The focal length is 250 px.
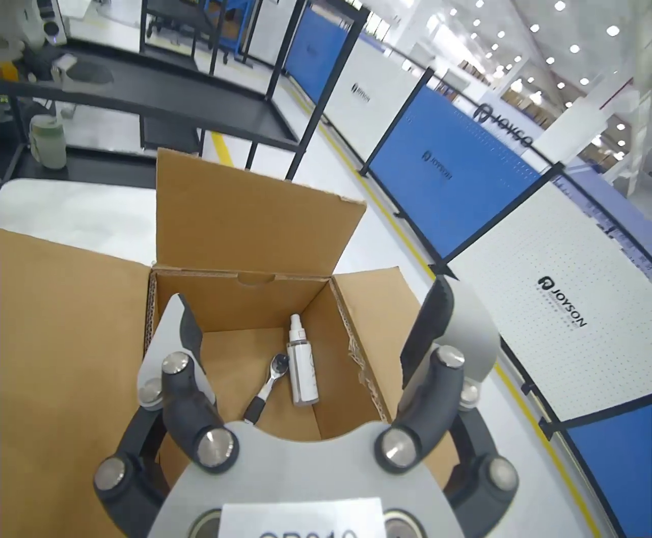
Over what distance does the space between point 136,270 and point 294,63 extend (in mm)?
4182

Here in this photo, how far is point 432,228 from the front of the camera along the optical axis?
7.393 ft

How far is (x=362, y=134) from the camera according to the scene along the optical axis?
2739 mm

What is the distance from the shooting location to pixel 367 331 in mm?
327

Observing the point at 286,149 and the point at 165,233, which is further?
the point at 286,149

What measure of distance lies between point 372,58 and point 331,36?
27.04 inches

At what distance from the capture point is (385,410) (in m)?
0.27

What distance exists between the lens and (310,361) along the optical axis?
0.38 metres

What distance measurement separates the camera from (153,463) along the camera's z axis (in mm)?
71

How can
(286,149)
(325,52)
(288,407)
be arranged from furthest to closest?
(325,52) → (286,149) → (288,407)

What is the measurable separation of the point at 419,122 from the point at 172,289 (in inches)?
104.30

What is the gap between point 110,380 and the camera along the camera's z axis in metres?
0.18

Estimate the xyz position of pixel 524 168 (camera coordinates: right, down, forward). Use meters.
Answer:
(1.469, -0.710, 1.718)

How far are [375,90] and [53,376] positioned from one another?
3.22 meters

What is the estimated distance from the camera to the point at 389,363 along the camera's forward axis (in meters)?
0.31

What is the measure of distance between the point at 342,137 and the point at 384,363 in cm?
316.5

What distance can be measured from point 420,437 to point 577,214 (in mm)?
2232

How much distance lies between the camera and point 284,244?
0.30 meters

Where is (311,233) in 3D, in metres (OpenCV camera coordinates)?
(-0.014, -0.039, 0.303)

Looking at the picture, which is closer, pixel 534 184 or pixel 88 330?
pixel 88 330

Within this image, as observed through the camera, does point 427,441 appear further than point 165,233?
No

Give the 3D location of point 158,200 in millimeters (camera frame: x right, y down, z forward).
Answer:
(-149, -59, 217)

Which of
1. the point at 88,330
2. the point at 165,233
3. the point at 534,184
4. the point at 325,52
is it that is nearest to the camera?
the point at 88,330
